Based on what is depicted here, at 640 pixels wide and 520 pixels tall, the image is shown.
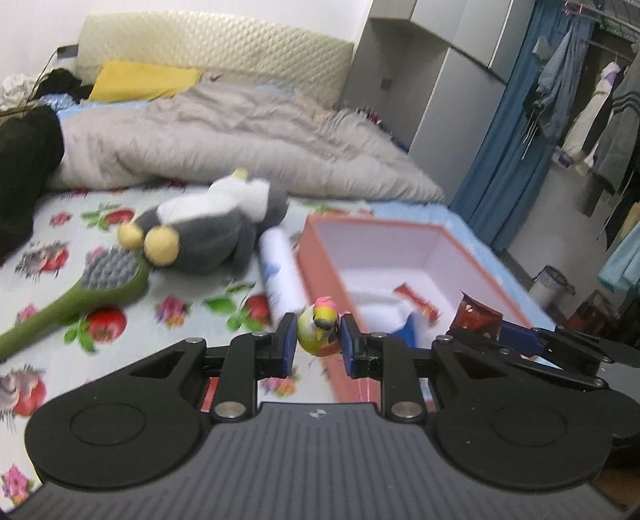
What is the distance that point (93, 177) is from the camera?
0.54 meters

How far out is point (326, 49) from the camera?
5.489 ft

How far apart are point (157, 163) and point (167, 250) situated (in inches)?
13.80

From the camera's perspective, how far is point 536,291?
1707 millimetres

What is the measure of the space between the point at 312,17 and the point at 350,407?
85.66 inches

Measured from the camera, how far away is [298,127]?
37.88 inches

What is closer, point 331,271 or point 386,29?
point 331,271

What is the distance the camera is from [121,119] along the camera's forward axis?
0.79 m

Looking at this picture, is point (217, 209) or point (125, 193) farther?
point (125, 193)

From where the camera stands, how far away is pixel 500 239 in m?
2.13

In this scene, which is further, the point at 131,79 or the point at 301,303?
the point at 131,79

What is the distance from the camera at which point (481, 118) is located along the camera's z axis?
1939 mm

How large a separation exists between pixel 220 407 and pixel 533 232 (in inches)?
100.47

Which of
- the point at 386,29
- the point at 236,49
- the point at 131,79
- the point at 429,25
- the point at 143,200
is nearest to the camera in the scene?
the point at 143,200

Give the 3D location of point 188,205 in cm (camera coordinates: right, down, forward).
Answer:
(-19.8, -6.9, 41.9)

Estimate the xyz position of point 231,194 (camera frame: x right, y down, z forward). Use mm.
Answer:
(-152, -98, 499)

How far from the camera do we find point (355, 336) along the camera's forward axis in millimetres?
115

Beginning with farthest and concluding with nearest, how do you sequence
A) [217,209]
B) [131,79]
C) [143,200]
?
1. [131,79]
2. [143,200]
3. [217,209]

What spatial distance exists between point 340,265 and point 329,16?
1903mm

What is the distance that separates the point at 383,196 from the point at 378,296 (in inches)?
20.25

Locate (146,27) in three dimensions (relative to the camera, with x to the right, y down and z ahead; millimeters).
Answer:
(-1027, -1328, 1175)

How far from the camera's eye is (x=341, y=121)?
1228mm

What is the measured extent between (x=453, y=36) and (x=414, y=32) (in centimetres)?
26.8
